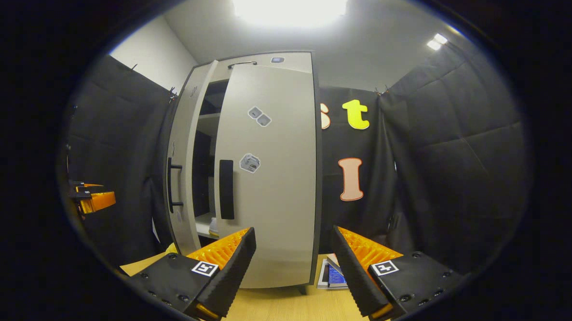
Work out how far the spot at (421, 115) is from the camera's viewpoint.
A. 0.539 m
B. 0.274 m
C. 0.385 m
A

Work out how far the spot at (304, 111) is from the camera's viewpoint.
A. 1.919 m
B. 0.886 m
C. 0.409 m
C

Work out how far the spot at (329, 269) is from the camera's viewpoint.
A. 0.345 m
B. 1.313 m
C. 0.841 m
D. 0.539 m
D

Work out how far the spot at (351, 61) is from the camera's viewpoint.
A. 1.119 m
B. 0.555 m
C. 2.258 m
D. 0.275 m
A

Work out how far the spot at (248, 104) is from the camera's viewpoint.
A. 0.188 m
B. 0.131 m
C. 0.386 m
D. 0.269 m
C

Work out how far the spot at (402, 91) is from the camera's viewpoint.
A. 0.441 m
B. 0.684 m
B

